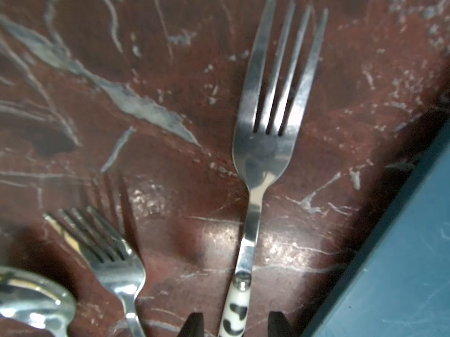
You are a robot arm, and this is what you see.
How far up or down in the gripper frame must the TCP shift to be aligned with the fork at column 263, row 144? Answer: Up by 2.6 in.
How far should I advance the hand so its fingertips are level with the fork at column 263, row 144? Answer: 0.8 in.
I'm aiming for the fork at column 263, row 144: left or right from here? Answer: Right.
